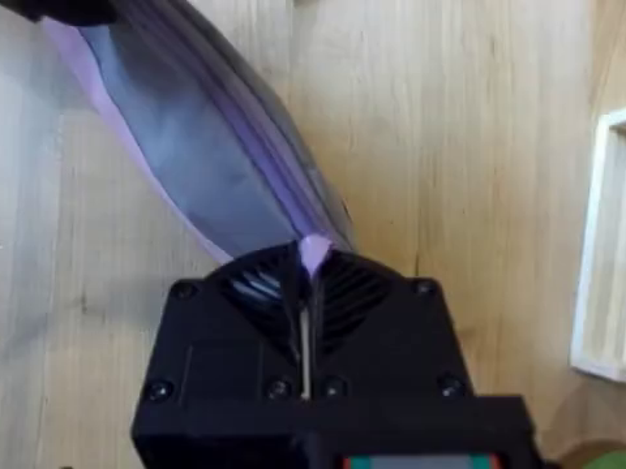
- Quick one: depth of the spot at (11, 401)?
- about 10.6 inches
- Q: distance between the spot at (608, 149) and the spot at (472, 255)?
- about 5.3 inches
- So which is further, the spot at (7, 54) or the spot at (472, 255)?
- the spot at (472, 255)
- Of the spot at (475, 269) and the spot at (17, 186), which sits deeper in the scene?
- the spot at (475, 269)
- Estimate how far the spot at (28, 327) lies from the spot at (7, 54) in the physical scene.
- about 6.3 inches
- What distance separates the spot at (28, 327) from the camera?
- about 10.7 inches
- Could you estimate how far the spot at (608, 149) is from the camera?
- about 14.1 inches
